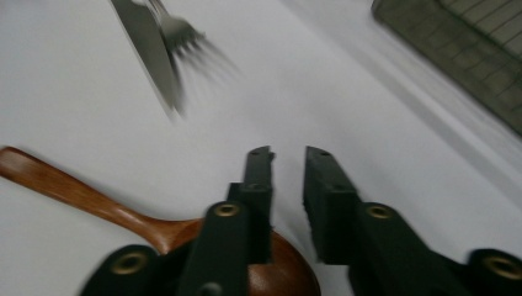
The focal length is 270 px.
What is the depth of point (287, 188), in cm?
13.5
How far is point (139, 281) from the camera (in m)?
0.050
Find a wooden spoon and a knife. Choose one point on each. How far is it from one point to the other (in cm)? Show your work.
Wooden spoon: at (285, 278), depth: about 9.4 cm
Knife: at (137, 17), depth: about 18.6 cm
Difference in the image plane: about 16.6 cm
Depth difference = 18.6 - 9.4 = 9.2 cm
Distance = sqrt(difference in the image plane^2 + depth difference^2) = sqrt(16.6^2 + 9.2^2) = 19.0 cm
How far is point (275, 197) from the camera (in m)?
0.133
